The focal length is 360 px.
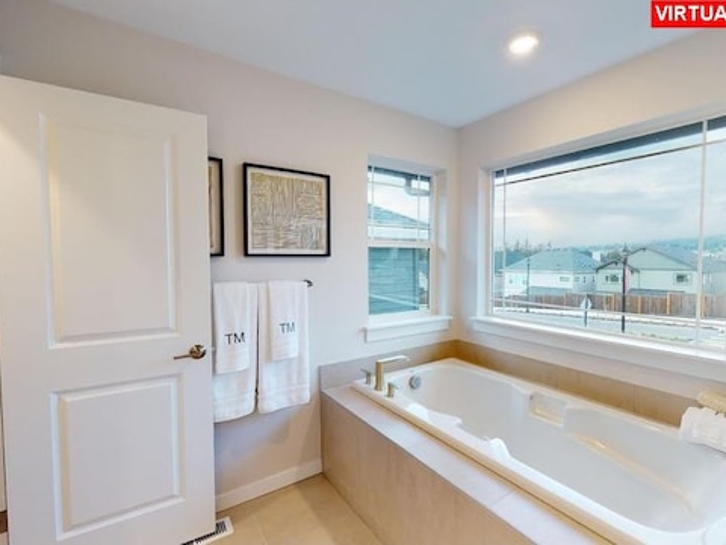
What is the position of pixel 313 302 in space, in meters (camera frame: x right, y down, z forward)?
(-0.27, 0.18, 2.21)

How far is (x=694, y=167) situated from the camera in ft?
5.13

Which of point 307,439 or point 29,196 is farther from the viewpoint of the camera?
point 307,439

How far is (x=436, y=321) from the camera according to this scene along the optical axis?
8.79 feet

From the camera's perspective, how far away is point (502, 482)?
126 cm

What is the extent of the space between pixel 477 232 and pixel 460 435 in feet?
4.94

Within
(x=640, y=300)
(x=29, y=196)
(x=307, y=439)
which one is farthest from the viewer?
(x=307, y=439)

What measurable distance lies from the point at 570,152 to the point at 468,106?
2.35 ft

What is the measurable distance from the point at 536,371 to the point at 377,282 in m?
1.19

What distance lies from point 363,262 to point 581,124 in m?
1.50

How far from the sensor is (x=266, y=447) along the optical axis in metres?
2.09

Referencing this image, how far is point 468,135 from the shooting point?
8.65 feet

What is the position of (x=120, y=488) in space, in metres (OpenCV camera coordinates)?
(-0.98, 0.89, 1.62)

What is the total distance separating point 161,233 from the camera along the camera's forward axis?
1670mm

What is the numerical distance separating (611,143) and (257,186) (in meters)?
1.96

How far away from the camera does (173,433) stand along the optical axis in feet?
5.62

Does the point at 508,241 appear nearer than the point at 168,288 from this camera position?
No

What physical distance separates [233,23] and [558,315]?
91.2 inches

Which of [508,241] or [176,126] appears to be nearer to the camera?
[176,126]

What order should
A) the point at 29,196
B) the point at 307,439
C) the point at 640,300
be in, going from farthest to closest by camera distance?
the point at 307,439 > the point at 640,300 > the point at 29,196

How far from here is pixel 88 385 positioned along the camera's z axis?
157cm

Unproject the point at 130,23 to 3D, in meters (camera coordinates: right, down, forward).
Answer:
(-0.99, -1.08, 1.71)

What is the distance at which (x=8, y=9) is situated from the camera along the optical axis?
1.55 m
